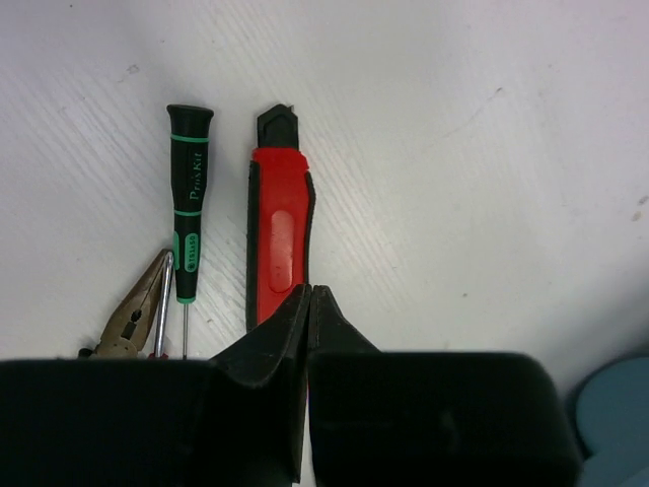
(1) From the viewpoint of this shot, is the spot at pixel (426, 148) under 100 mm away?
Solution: no
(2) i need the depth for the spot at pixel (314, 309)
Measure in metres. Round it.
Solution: around 0.11 m
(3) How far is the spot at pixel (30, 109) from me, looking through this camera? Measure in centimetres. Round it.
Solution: around 17 cm
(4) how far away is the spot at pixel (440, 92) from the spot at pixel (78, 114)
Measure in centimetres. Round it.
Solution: around 18 cm
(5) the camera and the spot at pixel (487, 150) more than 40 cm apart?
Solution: no
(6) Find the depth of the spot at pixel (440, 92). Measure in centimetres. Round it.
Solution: around 21 cm
